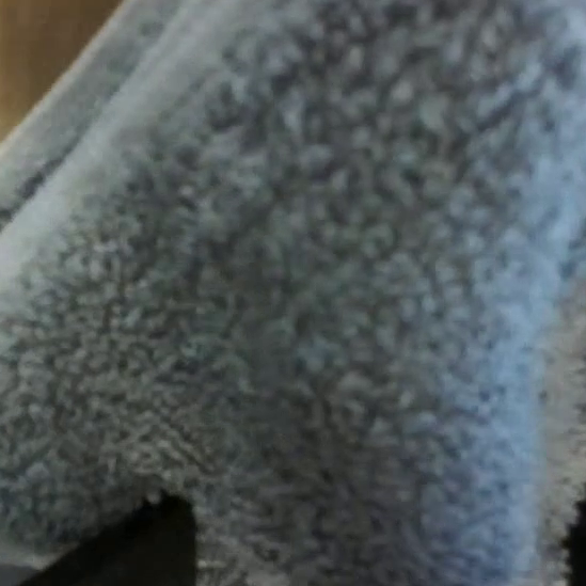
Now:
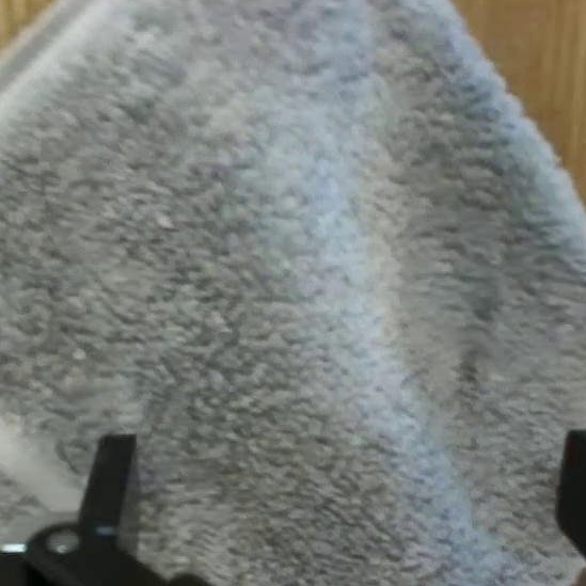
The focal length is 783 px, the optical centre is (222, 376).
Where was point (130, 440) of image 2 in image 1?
on the gripper
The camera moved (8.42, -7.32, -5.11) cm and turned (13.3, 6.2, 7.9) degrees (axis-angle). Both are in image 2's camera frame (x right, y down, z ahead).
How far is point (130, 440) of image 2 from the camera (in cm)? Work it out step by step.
Match in image 1: it moves with the camera, so can't triangulate
Estimated depth ≈ 14.9 cm
